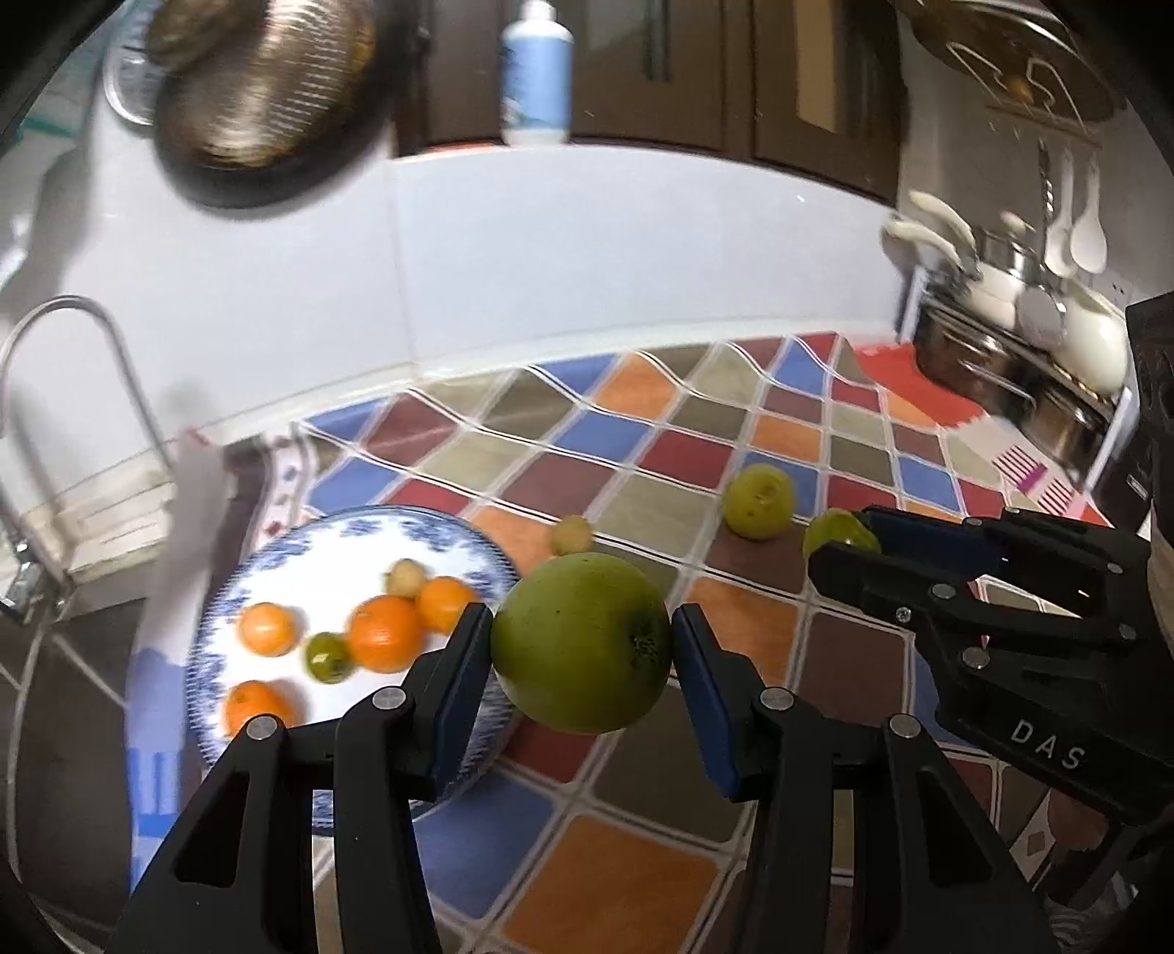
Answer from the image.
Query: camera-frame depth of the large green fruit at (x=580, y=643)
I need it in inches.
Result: Maybe 3.7in.
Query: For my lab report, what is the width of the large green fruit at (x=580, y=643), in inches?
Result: I'd say 1.7in.
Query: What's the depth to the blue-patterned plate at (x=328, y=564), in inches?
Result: Approximately 10.3in.
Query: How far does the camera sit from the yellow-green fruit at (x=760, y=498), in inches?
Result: The camera is 10.2in from the yellow-green fruit at (x=760, y=498).
